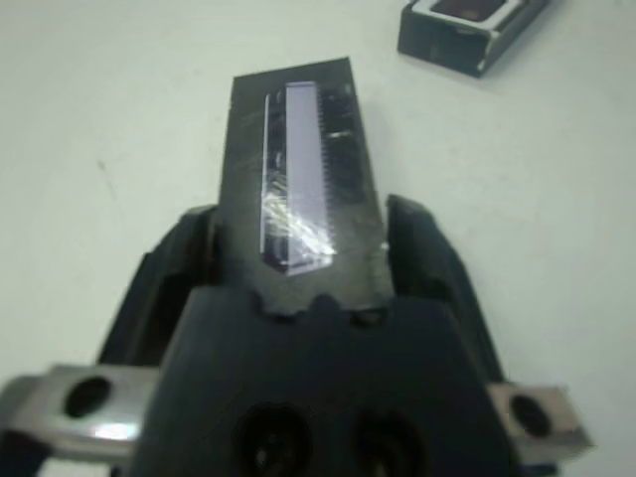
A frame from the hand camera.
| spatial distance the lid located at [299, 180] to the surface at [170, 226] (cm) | 6.9 |
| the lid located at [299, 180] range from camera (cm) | 9.7 |
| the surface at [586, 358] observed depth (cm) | 8.5 |
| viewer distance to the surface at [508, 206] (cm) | 11.1 |
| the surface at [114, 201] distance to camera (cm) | 14.4 |
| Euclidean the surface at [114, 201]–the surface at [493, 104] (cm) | 18.6 |
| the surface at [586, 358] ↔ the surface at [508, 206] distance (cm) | 5.5 |
